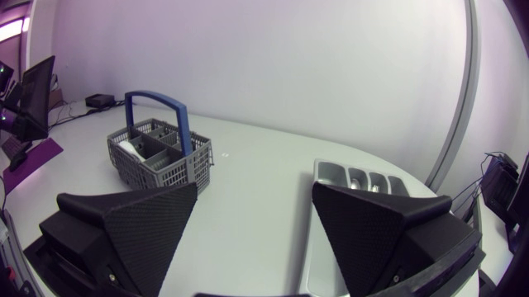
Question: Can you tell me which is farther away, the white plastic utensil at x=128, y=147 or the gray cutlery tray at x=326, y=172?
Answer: The gray cutlery tray

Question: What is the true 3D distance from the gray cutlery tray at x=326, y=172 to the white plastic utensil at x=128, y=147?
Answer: Approximately 19.1 in

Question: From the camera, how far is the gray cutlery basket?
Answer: Approximately 13.4 in

